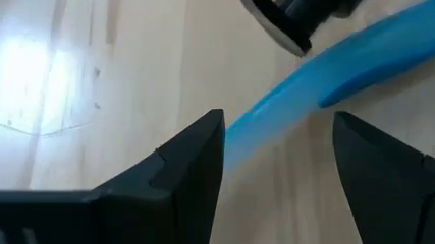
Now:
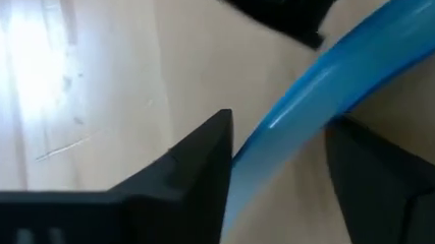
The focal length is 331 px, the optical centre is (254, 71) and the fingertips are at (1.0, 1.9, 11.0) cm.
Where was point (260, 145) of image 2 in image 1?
[245, 128]
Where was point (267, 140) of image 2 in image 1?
[252, 124]
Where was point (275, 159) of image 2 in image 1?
[257, 141]
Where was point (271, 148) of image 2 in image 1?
[255, 131]
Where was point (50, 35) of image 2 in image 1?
[92, 34]
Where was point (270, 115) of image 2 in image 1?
[259, 104]
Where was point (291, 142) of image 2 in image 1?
[271, 129]
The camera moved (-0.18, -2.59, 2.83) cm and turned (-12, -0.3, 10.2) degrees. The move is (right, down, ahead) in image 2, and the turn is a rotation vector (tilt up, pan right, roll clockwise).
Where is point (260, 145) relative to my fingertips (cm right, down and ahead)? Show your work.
In image 1: (245, 128)
Lens distortion: small
Without the rotation = (245, 128) rotated by (12, 0.3, -10.2) degrees = (251, 59)
Disparity in y = 59 - 145 = -86 px
Pixels from centre = 59 - 71 = -12 px
Depth = (focal length · move down - pixels from centre · move ahead) / disparity = (331 · (-2.59) - (-12) · 2.83) / (-86) = (-857.29 - (-33.96)) / (-86) = -823.33 / (-86) = 9.6 cm
Right of the camera = (x - centre x) · depth / focal length = (260 - 254) · 9.6 / 331 = 0.2 cm
Down from the camera = (y - centre y) · depth / focal length = (145 - 71) · 9.6 / 331 = 2.1 cm
From the fingertips = (right, down, depth) - fingertips = (0.2, 2.1, 9.6) - (1.0, 1.9, 11.0) = (-0.8, 0.2, -1.4) cm
Is that point where the fingertips would close? yes
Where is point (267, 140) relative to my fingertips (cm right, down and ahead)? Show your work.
In image 1: (252, 124)
Lens distortion: small
Without the rotation = (252, 124) rotated by (12, 0.3, -10.2) degrees = (257, 54)
Disparity in y = 54 - 140 = -86 px
Pixels from centre = 54 - 71 = -17 px
Depth = (focal length · move down - pixels from centre · move ahead) / disparity = (331 · (-2.59) - (-17) · 2.83) / (-86) = (-857.29 - (-48.11)) / (-86) = -809.18 / (-86) = 9.4 cm
Right of the camera = (x - centre x) · depth / focal length = (267 - 254) · 9.4 / 331 = 0.4 cm
Down from the camera = (y - centre y) · depth / focal length = (140 - 71) · 9.4 / 331 = 2.0 cm
From the fingertips = (right, down, depth) - fingertips = (0.4, 2.0, 9.4) - (1.0, 1.9, 11.0) = (-0.6, 0.1, -1.6) cm
Is that point where the fingertips would close? yes
